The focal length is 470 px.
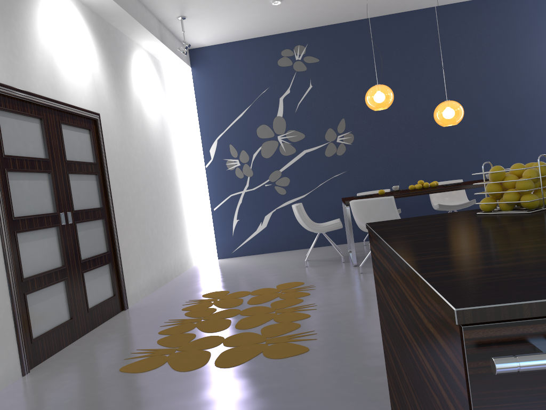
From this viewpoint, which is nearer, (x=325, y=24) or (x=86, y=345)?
(x=86, y=345)

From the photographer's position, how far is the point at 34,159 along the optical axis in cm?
373

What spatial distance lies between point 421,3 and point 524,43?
1712 mm

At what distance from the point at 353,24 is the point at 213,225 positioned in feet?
13.2

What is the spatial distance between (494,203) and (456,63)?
6.53 metres

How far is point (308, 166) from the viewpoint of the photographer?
7656mm

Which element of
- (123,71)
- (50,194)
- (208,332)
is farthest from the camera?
(123,71)

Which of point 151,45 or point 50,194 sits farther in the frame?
point 151,45

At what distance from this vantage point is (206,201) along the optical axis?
8168mm

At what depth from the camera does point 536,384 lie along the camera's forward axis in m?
0.59

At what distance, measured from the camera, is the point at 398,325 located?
1277 mm

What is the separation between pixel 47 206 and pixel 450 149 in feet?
19.4

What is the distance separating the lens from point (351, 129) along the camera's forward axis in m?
7.56

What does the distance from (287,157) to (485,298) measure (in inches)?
280

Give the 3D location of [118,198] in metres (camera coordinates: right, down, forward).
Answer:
(-1.67, -0.07, 5.11)

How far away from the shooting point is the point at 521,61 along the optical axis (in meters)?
7.24

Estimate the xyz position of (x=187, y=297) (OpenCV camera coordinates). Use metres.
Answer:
(-0.93, 1.00, 5.16)

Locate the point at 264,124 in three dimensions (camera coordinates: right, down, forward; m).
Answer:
(-0.13, -1.32, 7.70)

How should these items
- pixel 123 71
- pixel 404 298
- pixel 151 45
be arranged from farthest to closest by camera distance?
pixel 151 45
pixel 123 71
pixel 404 298

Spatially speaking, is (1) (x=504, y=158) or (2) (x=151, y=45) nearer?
(2) (x=151, y=45)

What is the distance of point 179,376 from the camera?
2.84 metres

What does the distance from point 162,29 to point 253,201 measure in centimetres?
294

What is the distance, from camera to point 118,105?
213 inches
